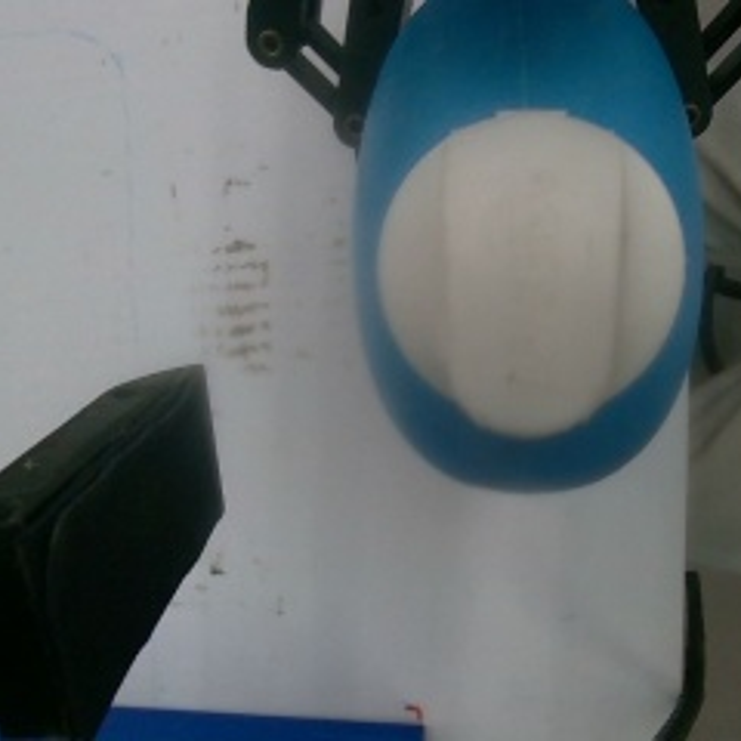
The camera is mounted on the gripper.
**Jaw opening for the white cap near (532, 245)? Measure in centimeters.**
3.3

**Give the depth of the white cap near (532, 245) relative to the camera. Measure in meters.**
0.071

